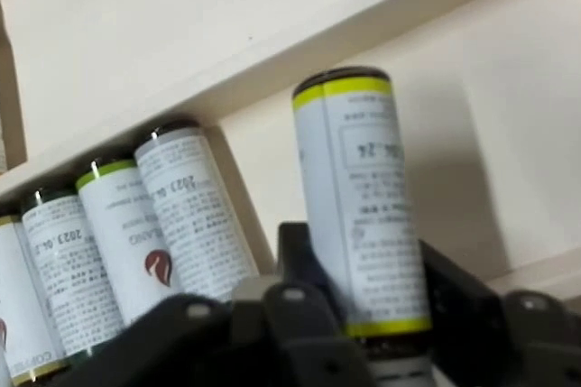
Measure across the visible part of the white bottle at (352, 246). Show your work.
Physical span ~ 2.3 cm
Endpoints: (313, 253), (416, 235)
Span in the image = sqrt((416 - 313)**2 + (253 - 235)**2) = 105 px
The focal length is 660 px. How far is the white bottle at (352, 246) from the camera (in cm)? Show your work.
Distance = focal length * physical span / span in the image = 660 * 2.3 / 105 = 14.5 cm
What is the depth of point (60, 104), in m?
0.25
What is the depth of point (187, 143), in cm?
21.0
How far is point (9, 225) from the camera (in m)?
0.23
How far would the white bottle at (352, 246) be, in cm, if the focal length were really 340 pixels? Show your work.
Distance = focal length * physical span / span in the image = 340 * 2.3 / 105 = 7.4 cm
